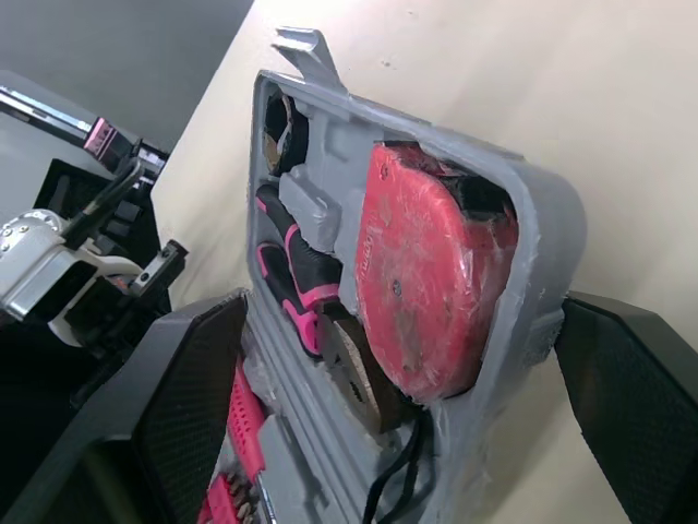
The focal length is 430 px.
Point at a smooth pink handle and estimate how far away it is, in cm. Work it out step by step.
Pixel: (245, 417)
Edges: (244, 375), (247, 475)
Apparent size = √((247 - 244)² + (475 - 375)²) = 100 px
Actual size ≈ 5.2 cm
Distance = focal length × actual size / apparent size = 430 × 5.2 / 100 = 22.4 cm
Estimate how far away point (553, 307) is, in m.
0.084
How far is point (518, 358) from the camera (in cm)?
8.4
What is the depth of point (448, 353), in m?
0.089
